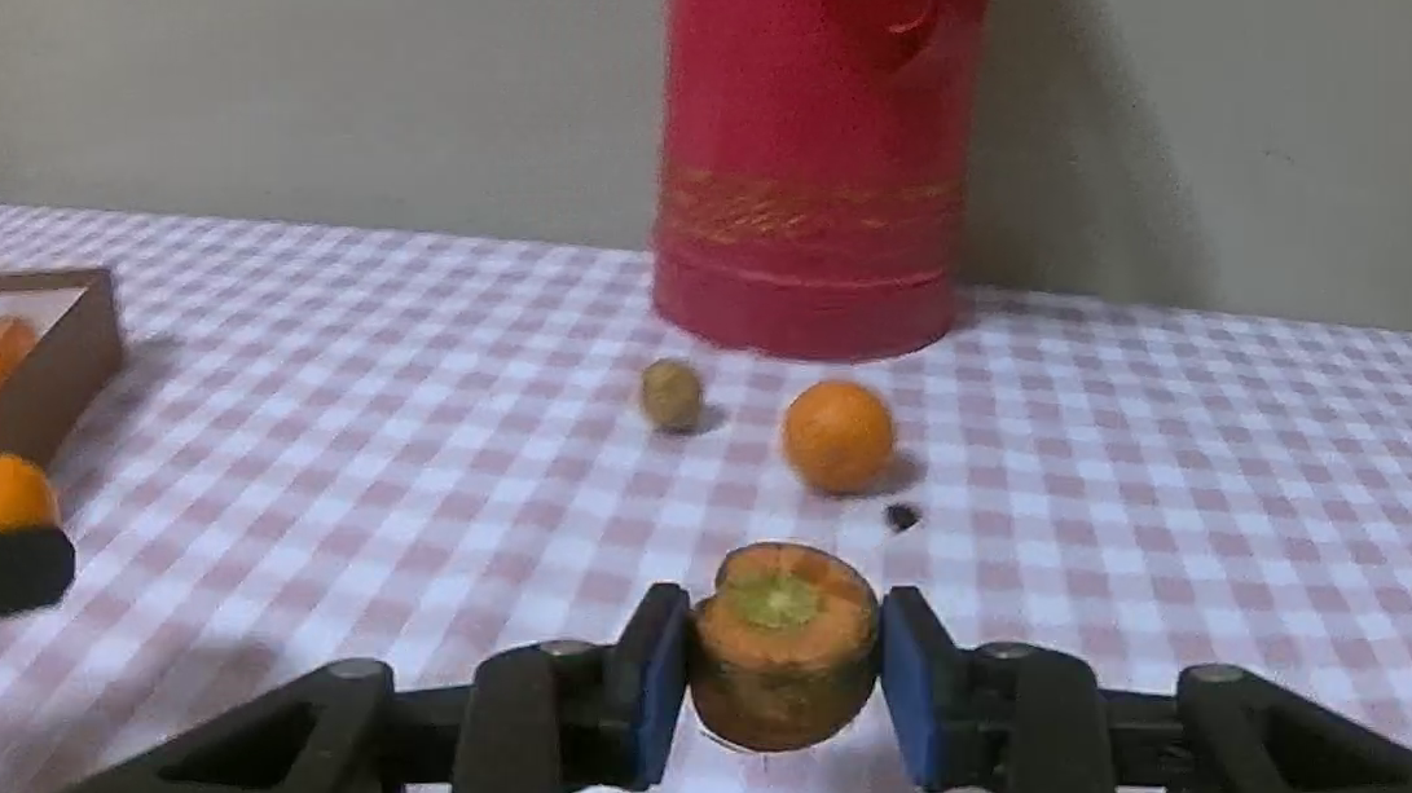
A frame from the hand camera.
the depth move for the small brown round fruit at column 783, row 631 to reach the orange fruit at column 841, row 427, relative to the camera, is farther
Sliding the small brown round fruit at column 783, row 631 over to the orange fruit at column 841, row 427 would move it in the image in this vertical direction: up.
